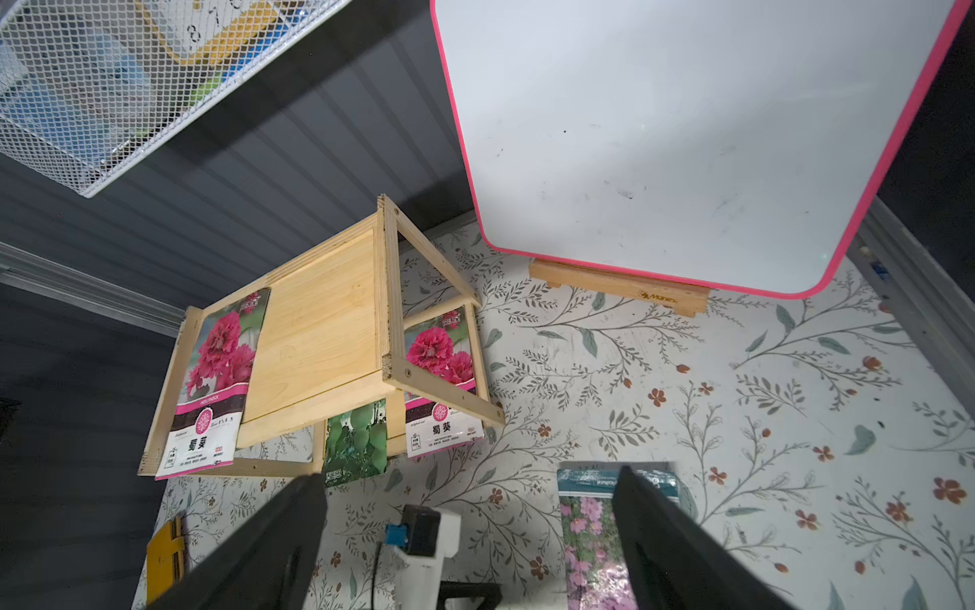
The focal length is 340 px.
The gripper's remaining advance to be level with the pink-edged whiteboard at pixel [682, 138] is 10.0 inches.
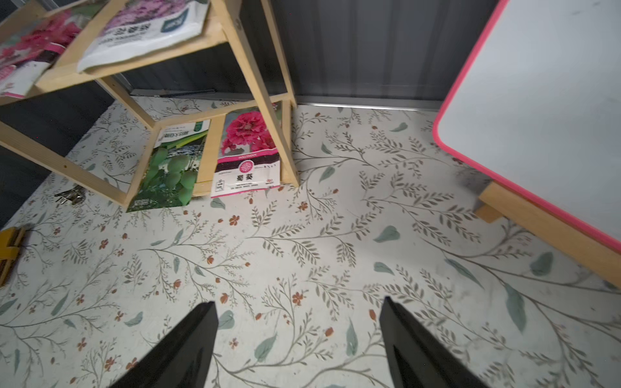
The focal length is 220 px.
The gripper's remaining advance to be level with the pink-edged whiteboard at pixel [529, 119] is 5.3 inches.
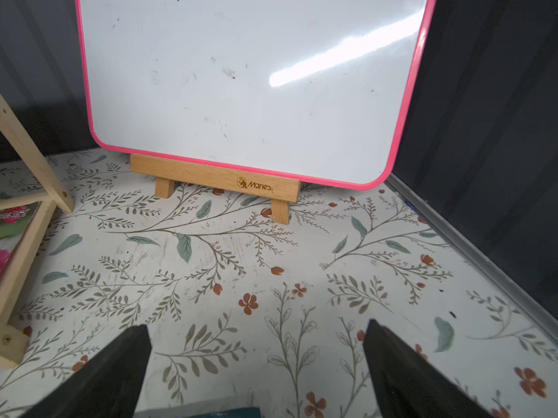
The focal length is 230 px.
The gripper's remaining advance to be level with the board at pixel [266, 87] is 7.6 inches.
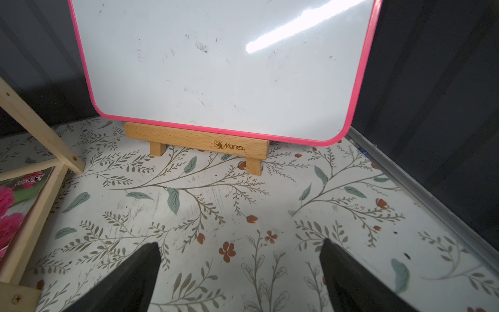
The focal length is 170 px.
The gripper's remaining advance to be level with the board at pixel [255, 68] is 5.8 inches.
